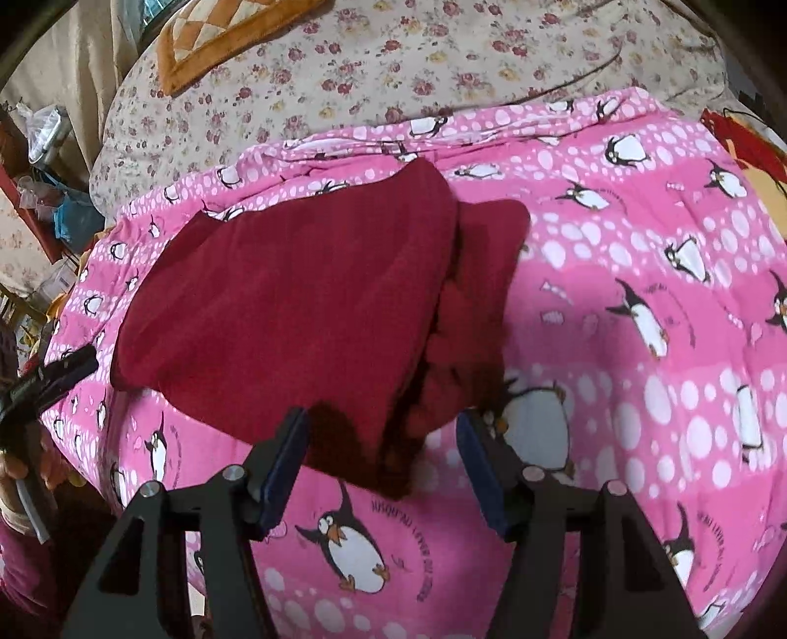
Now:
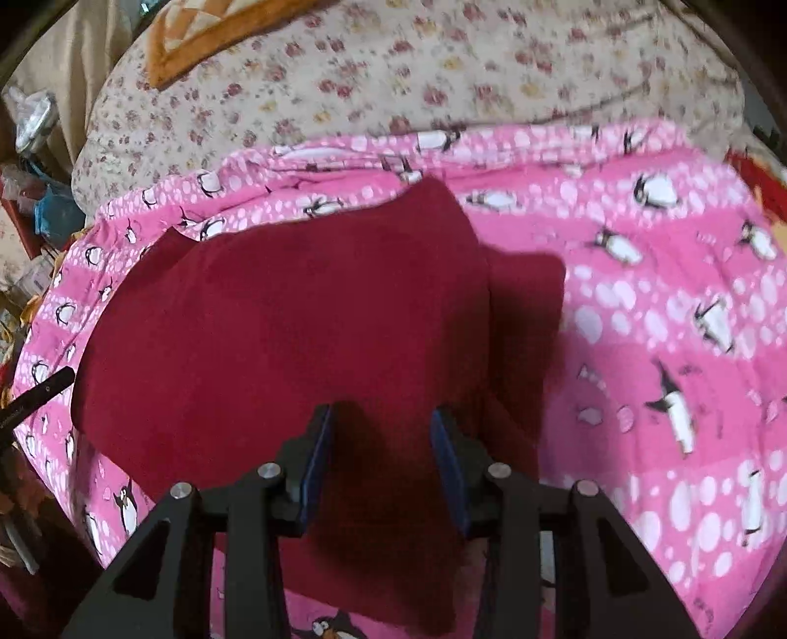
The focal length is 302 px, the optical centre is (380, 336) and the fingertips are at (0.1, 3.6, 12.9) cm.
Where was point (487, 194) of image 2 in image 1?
[473, 167]
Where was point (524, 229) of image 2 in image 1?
[502, 190]
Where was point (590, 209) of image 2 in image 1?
[564, 171]
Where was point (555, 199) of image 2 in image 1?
[533, 166]
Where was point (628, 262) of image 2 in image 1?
[595, 208]
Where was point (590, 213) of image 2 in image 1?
[565, 174]
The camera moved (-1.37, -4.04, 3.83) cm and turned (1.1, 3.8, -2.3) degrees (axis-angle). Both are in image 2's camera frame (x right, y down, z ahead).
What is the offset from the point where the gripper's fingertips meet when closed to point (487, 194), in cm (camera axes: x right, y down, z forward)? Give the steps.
In image 1: (473, 167)
Lens distortion: too large to triangulate
Depth ≈ 26.4 cm
Right of the camera ≈ 10.7 cm
Down from the camera ≈ -14.1 cm
From the fingertips = (right, down, depth) - fingertips = (10.7, -14.1, 26.4) - (0.1, 3.6, 12.9) = (10.6, -17.7, 13.5) cm
If I closed now, would that point be between the fingertips? no
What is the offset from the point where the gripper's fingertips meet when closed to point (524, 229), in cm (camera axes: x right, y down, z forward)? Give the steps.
In image 1: (502, 190)
Lens distortion: significant, but it mostly cancels in the depth
With the camera's turn undone = (502, 190) rotated by (-1.1, -3.8, 2.3) degrees = (484, 205)
Parallax in x = 484 - 524 = -40 px
Pixels from centre = 484 - 380 = 104 px
Depth = (focal length · move right - pixels from centre · move ahead) / parallax = (302 · (-1.37) - 104 · 3.83) / (-40) = (-413.74 - 398.32) / (-40) = -812.06 / (-40) = 20.3 cm
Right of the camera ≈ 11.1 cm
Down from the camera ≈ -8.2 cm
From the fingertips = (right, down, depth) - fingertips = (11.1, -8.2, 20.3) - (0.1, 3.6, 12.9) = (11.0, -11.8, 7.4) cm
If I closed now, would that point be between the fingertips? no
